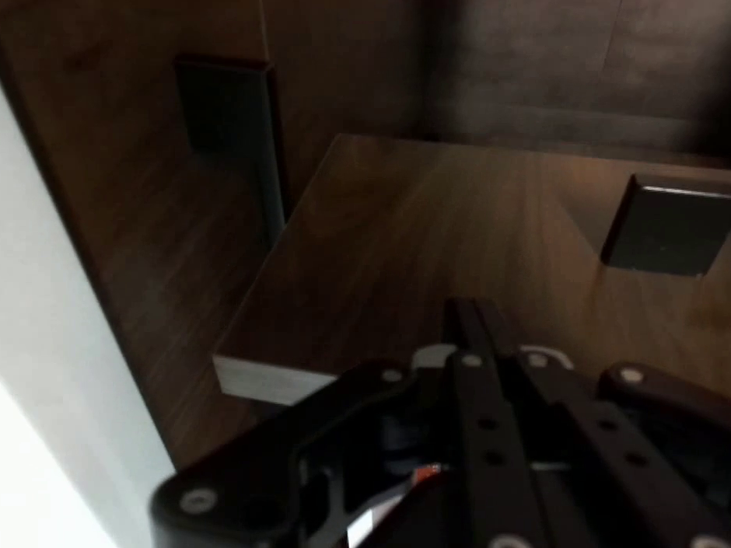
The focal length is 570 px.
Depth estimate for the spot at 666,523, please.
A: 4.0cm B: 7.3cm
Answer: B
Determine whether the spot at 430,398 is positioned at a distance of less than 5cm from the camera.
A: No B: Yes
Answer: A
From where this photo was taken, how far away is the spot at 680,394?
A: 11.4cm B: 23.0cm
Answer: A
